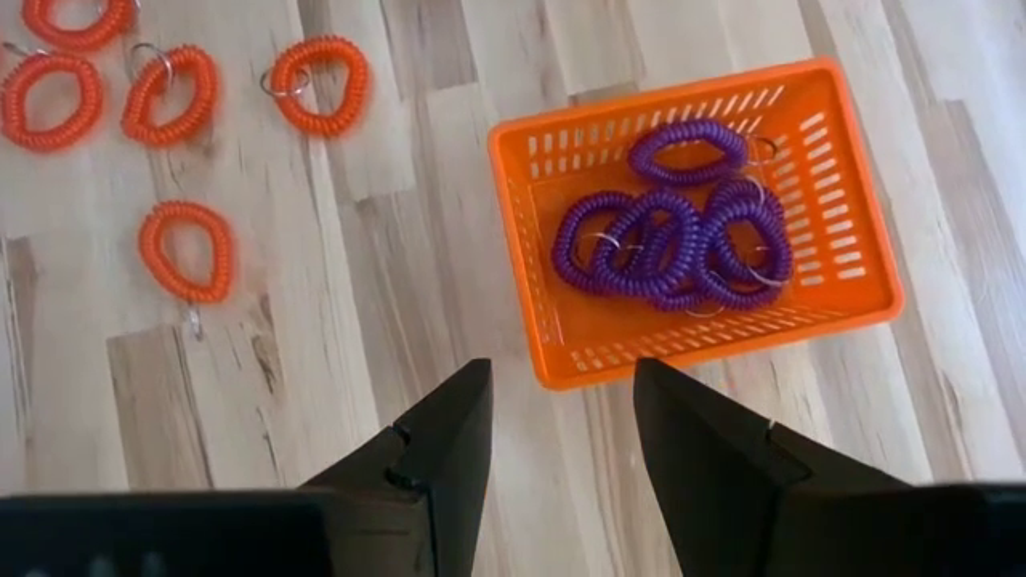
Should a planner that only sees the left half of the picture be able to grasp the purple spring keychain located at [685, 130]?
No.

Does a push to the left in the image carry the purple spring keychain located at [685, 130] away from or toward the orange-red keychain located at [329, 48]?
Toward.

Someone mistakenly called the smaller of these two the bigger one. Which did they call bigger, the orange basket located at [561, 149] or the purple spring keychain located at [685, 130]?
The purple spring keychain.

